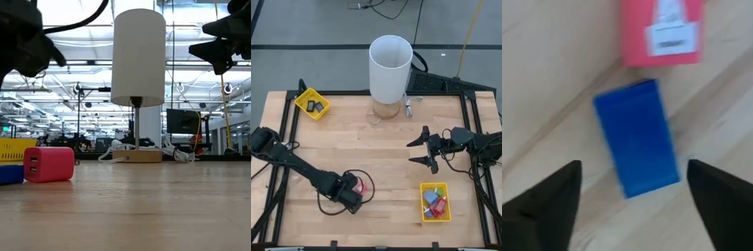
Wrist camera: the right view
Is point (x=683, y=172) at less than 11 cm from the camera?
No.
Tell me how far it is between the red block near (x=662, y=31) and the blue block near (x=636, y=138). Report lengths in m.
Around 0.054 m.
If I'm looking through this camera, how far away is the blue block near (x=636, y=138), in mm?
Around 123 mm.
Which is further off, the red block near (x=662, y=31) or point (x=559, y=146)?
Point (x=559, y=146).
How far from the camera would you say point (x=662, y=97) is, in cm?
Around 14.1 cm.
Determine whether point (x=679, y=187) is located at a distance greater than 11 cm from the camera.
Yes.
